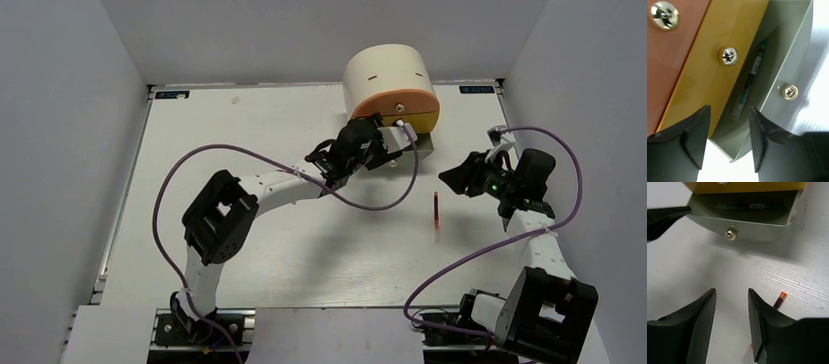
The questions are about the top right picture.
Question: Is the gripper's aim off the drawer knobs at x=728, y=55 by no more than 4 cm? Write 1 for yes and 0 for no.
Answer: 1

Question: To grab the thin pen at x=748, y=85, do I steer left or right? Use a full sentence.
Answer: To line up with the thin pen at x=748, y=85, the gripper must shift right.

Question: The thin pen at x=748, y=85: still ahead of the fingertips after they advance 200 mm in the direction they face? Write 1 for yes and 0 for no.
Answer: 0

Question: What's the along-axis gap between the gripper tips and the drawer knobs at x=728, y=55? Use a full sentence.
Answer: The axial distance from the jaws to the drawer knobs at x=728, y=55 is 5.0 cm.

